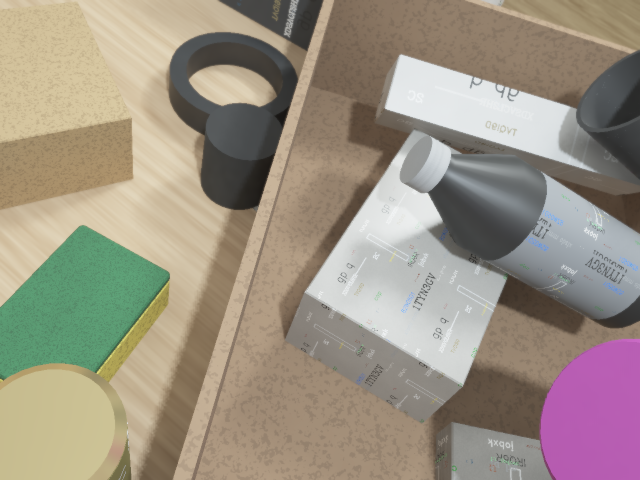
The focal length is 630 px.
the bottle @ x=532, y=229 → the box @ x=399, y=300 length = 8.3 centimetres.
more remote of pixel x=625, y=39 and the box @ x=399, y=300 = Pixel x=625, y=39.
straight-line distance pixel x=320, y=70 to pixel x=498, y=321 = 24.9 centimetres.
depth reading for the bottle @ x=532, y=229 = 34.6 centimetres.
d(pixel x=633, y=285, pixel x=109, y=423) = 30.1 centimetres.
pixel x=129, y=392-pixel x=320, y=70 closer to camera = Pixel x=129, y=392.
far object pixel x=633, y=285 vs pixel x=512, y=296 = Pixel x=512, y=296.
